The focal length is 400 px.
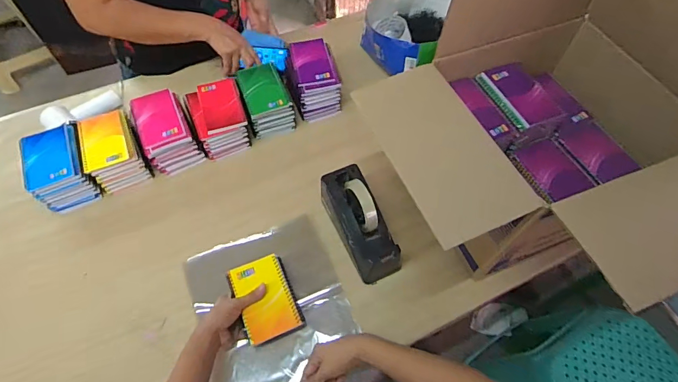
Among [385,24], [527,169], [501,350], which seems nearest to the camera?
[527,169]

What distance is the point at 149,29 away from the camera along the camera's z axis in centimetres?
91.0

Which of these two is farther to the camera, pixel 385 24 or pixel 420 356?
pixel 385 24

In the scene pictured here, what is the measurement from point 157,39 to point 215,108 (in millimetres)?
229

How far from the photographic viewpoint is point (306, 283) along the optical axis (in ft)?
2.679

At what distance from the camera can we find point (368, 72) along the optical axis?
3.534 ft

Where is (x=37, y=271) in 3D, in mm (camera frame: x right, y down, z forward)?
(-611, 162, 800)

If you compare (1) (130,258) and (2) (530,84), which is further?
(1) (130,258)

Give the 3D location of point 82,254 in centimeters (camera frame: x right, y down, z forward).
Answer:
(-53.7, 13.2, 82.8)

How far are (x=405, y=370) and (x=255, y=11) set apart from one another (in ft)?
3.094

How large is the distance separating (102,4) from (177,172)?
38.8cm

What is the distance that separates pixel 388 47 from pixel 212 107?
45.1cm

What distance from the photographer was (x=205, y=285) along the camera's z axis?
2.595 ft

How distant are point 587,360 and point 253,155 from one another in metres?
1.019

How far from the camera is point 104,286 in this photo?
2.733 feet

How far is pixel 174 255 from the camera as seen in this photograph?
89.4cm

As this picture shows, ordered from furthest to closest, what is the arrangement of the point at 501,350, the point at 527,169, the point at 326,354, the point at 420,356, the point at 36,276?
the point at 501,350 > the point at 36,276 > the point at 527,169 > the point at 326,354 > the point at 420,356

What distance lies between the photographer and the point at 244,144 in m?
0.937

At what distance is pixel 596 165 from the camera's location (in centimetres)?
73.2

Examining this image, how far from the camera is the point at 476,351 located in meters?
1.780

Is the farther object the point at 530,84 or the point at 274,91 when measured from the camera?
the point at 274,91

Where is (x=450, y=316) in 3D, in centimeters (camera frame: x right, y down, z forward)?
(21.9, 24.6, 77.6)

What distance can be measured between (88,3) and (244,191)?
511 millimetres
